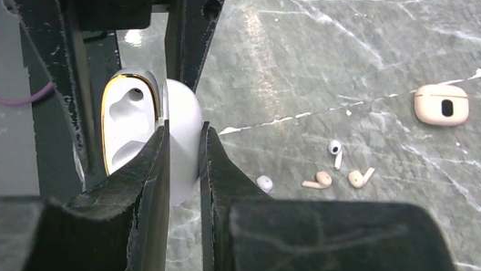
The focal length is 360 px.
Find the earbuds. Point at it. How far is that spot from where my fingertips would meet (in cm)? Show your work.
Where the fingertips would meet: at (186, 135), depth ≈ 14.9 cm
Earbuds: at (318, 182), depth ≈ 39.5 cm
Forward = object depth - fingertip depth = 39.5 - 14.9 = 24.6 cm
Right of the fingertips ≈ 13.8 cm
Down from the fingertips ≈ 8.3 cm
Distance = √(forward² + right² + down²) = √(24.6² + 13.8² + 8.3²) = 29.4 cm
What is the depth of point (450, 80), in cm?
41.3
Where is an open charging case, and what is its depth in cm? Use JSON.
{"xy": [129, 125], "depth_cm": 14.6}
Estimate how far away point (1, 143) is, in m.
0.440
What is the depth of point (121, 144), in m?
0.147
